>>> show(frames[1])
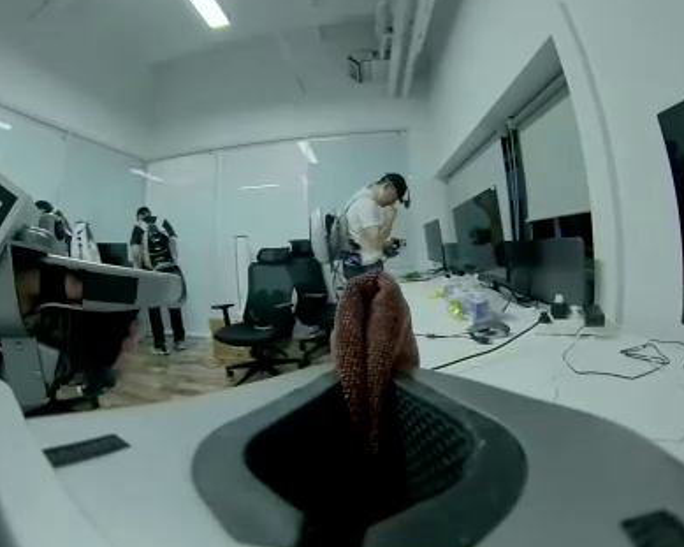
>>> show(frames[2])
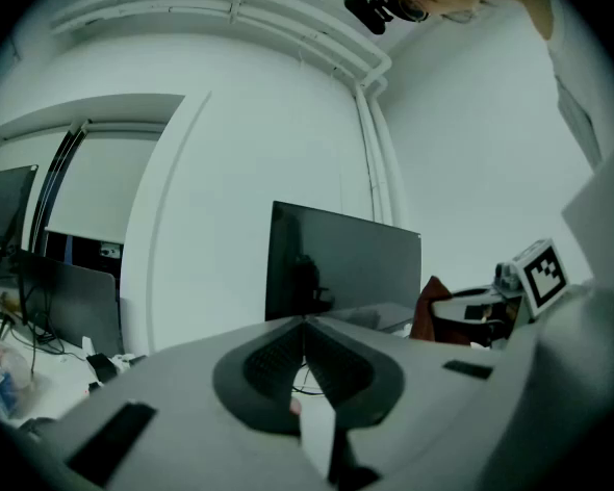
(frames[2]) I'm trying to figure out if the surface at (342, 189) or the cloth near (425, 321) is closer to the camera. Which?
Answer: It's the cloth near (425, 321).
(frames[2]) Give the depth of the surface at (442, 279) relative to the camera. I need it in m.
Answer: Depth: 0.73 meters.
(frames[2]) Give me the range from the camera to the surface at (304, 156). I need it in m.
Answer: 0.70 meters.
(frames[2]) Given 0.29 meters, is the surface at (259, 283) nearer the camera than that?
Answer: no
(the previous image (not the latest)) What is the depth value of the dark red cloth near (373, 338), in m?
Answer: About 0.10 meters from the camera.
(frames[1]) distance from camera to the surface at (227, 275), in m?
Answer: The depth is 3.07 meters.
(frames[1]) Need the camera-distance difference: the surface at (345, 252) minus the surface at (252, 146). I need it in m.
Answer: Something like -1.02 meters.
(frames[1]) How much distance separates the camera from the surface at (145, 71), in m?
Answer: Roughly 2.67 meters.
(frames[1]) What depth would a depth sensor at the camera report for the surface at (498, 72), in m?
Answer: I'd estimate 1.00 meters.
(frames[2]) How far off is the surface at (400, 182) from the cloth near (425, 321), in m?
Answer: Straight line: 1.03 meters.
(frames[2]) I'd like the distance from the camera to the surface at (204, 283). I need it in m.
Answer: The camera is 0.44 meters from the surface at (204, 283).
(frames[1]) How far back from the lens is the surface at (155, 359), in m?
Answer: Looks like 2.45 meters.
